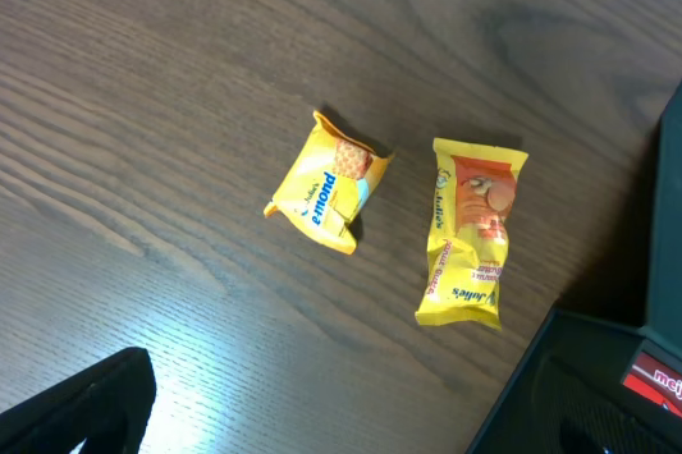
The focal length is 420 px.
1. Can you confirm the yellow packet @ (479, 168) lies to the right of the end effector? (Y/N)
Y.
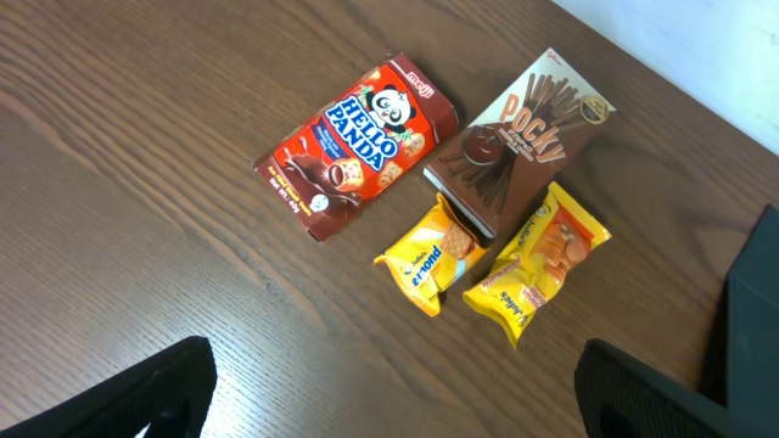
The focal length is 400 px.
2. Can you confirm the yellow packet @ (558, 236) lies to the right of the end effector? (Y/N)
Y.
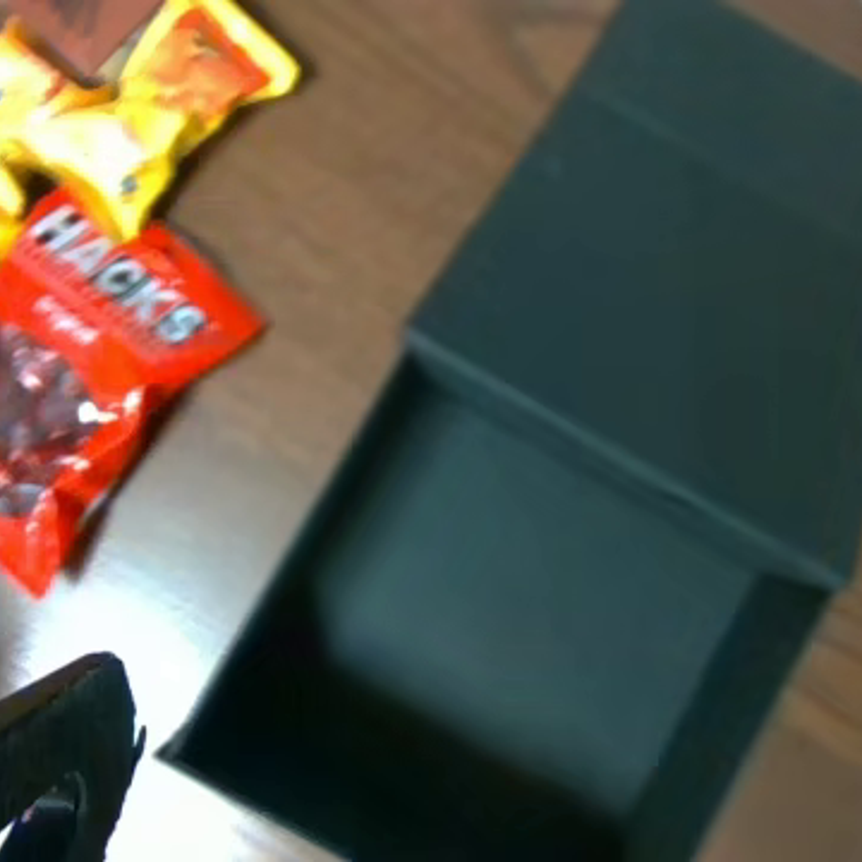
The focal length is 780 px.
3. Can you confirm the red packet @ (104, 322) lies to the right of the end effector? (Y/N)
N.
